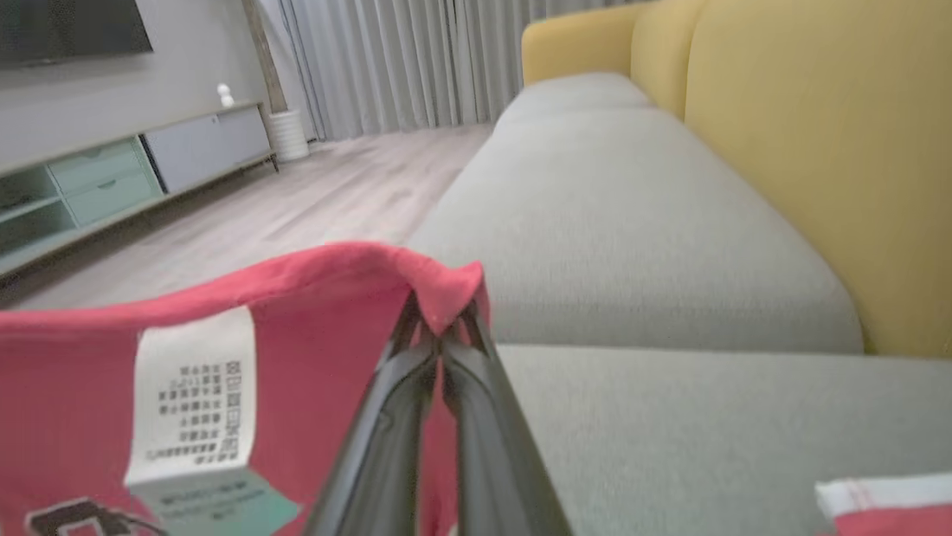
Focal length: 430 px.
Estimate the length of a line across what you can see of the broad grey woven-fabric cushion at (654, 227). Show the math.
True size ≈ 51.6 cm
Edges: (423, 222), (796, 231)
Size in the image = √((796 − 423)² + (231 − 222)²) = 373 px
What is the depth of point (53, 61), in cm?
189.7
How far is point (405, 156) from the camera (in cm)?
283.1
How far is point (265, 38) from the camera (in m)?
3.090
